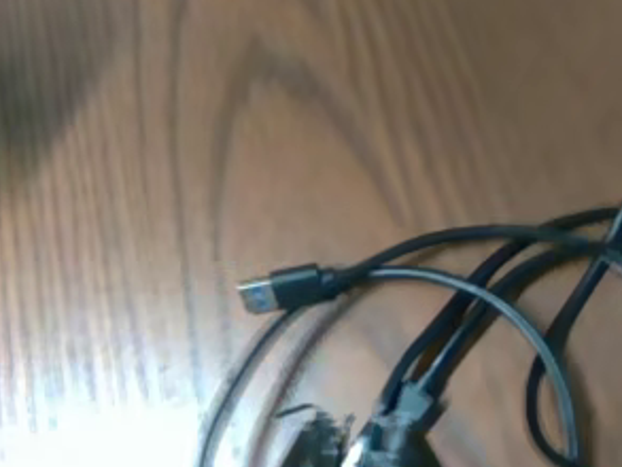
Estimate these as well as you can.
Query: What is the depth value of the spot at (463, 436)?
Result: It's about 22.5cm away.
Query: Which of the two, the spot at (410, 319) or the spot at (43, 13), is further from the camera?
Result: The spot at (43, 13) is farther.
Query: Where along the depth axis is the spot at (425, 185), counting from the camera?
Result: Roughly 26.1cm.
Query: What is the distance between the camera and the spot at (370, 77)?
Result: Approximately 28.3cm.
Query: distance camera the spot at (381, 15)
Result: Maybe 29.4cm.
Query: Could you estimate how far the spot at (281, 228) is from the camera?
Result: Around 26.6cm.
